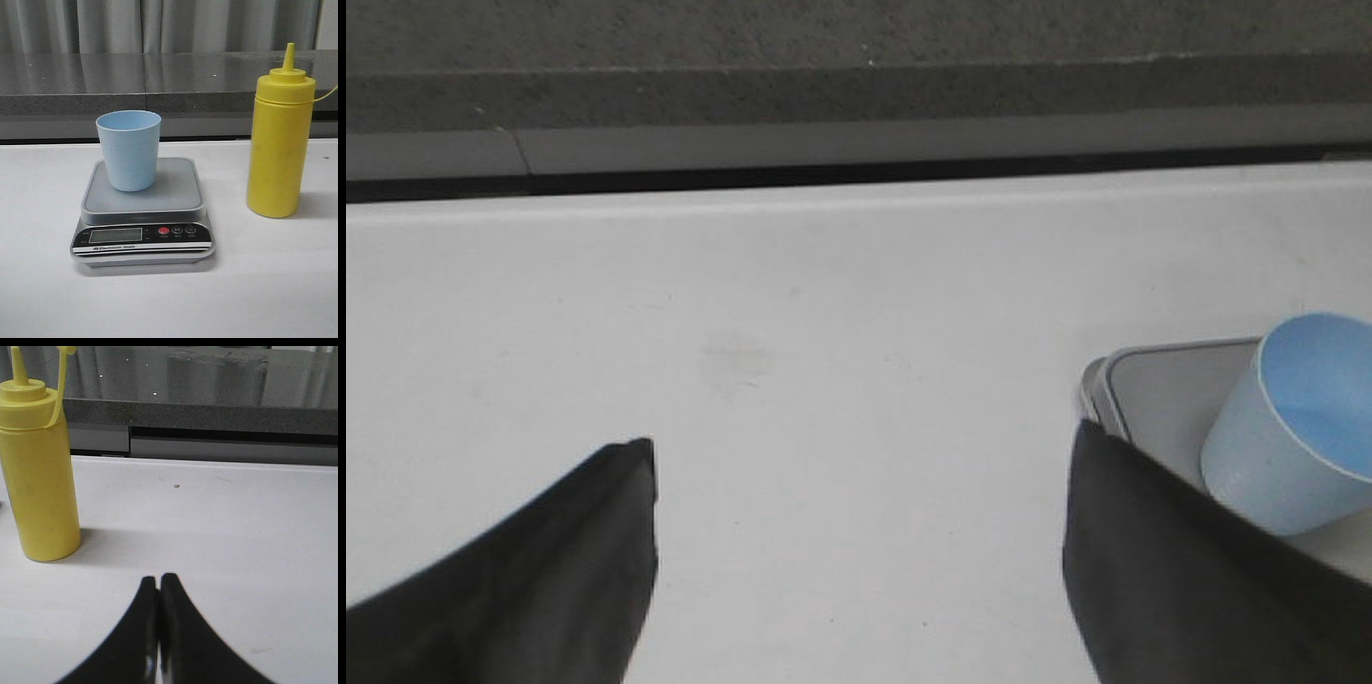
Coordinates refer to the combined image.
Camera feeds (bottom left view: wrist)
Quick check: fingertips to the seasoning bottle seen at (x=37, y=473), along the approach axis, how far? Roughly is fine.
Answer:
The gripper's remaining advance to be level with the seasoning bottle seen at (x=37, y=473) is 8 in.
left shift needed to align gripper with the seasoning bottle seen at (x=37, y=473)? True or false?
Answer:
true
